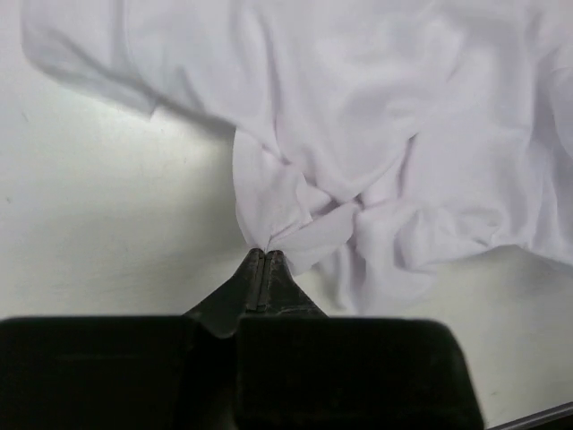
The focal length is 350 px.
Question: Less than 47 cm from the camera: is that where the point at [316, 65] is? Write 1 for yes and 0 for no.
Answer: 1

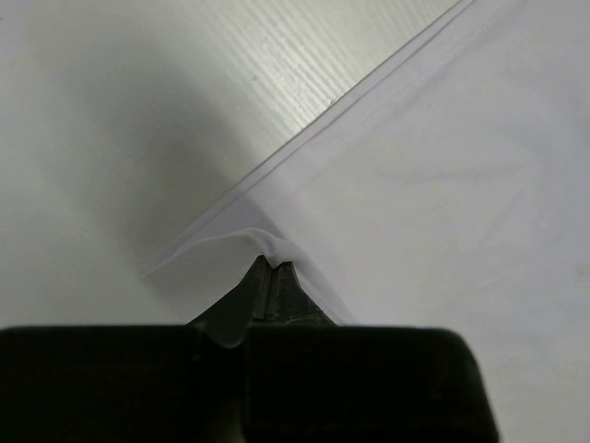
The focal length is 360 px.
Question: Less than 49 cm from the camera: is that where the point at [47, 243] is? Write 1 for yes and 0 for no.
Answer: 1

